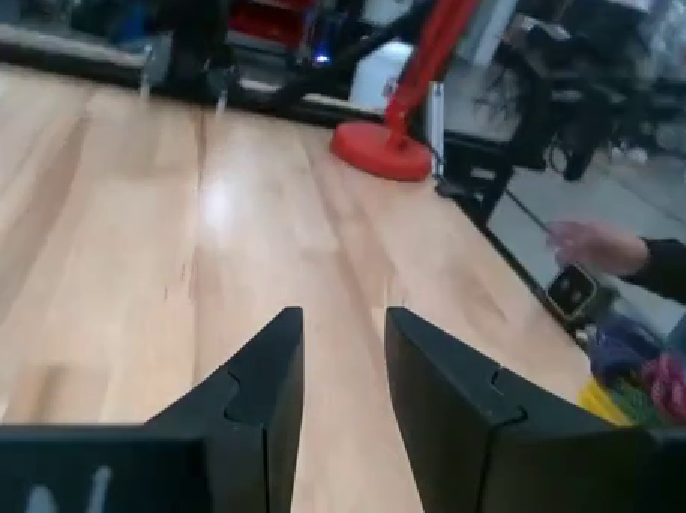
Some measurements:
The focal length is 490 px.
Measure how far the yellow bin near x=668, y=389 is from the gripper's fingertips. Answer: ~20.9 cm
